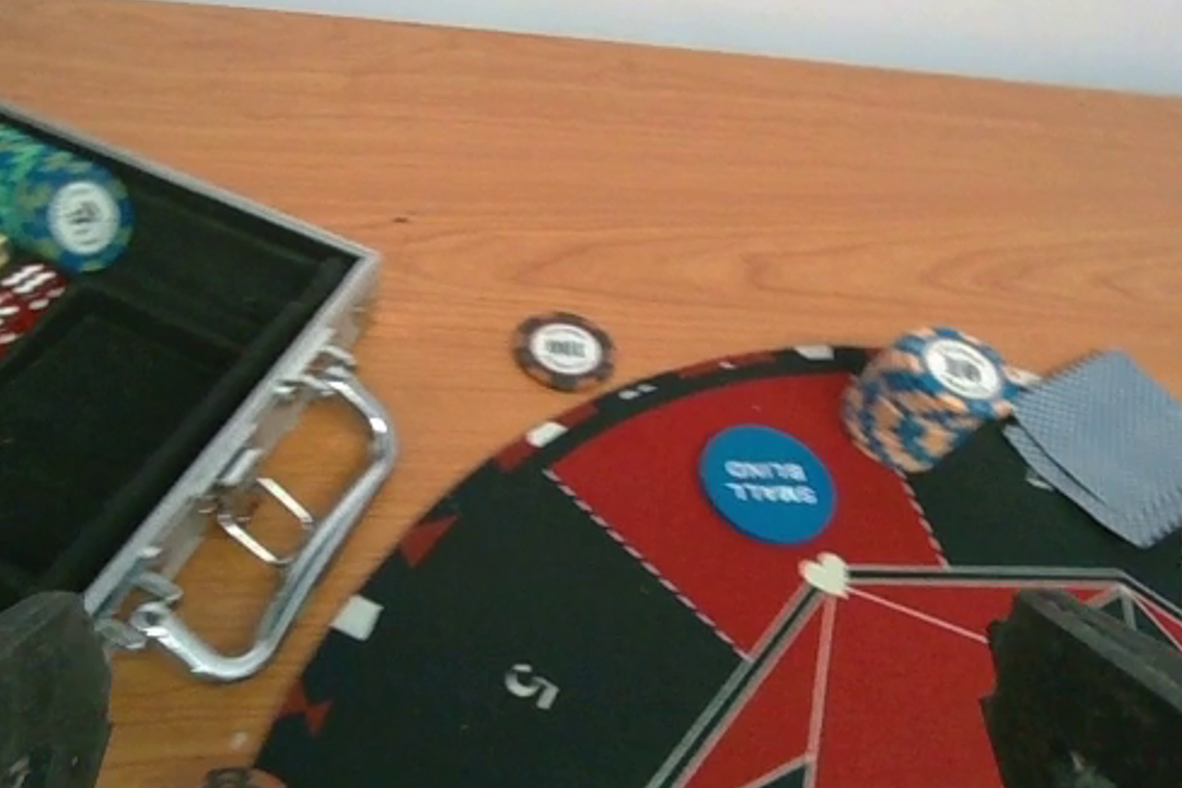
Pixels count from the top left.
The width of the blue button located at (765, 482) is 4.9 cm.
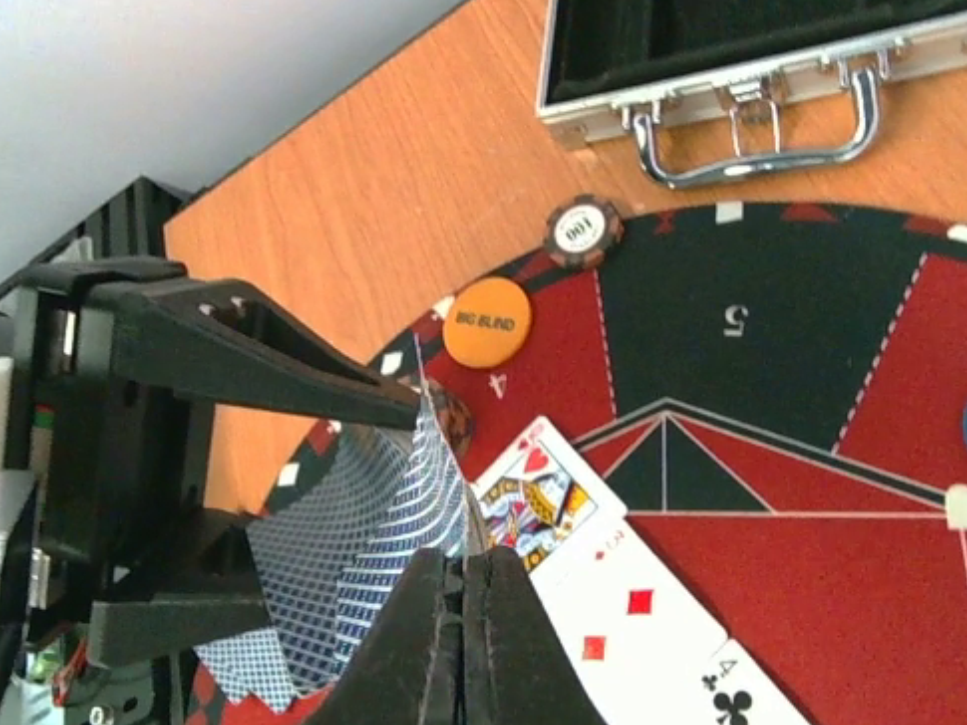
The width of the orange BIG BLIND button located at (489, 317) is 4.8 cm.
